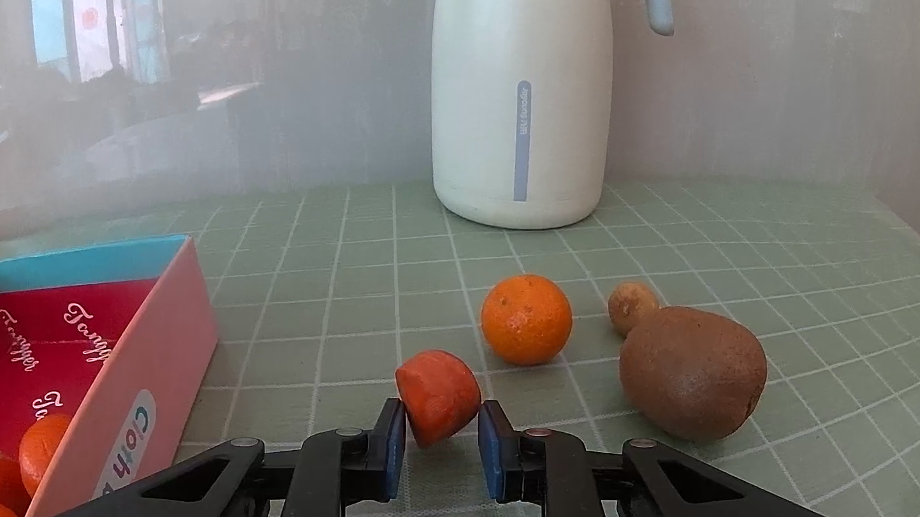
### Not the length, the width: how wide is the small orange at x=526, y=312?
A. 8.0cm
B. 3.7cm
B

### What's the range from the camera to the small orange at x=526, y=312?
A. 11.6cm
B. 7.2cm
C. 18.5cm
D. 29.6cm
C

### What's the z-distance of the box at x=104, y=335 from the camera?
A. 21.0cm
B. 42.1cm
A

